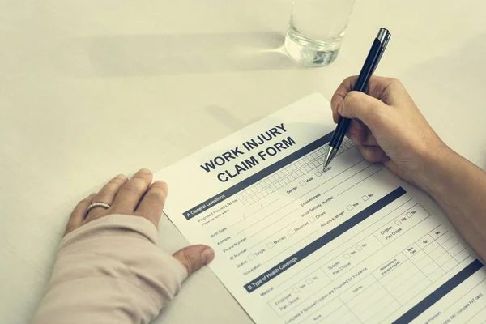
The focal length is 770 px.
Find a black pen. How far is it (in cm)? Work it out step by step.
Position in the image: (358, 87)
Edges: (324, 168), (385, 30)
Apparent span = sqrt((385 - 324)^2 + (168 - 30)^2) = 151 px
Real span ≈ 13.1 cm
Depth = focal length * real span / apparent span = 770 * 13.1 / 151 = 66.8 cm
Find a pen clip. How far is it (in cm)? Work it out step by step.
Position in the image: (384, 44)
Edges: (373, 71), (385, 29)
Apparent span = sqrt((385 - 373)^2 + (71 - 29)^2) = 44 px
Real span ≈ 3.7 cm
Depth = focal length * real span / apparent span = 770 * 3.7 / 44 = 64.8 cm
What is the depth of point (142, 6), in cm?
77.6
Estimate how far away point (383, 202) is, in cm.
66.1
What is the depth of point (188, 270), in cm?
60.6
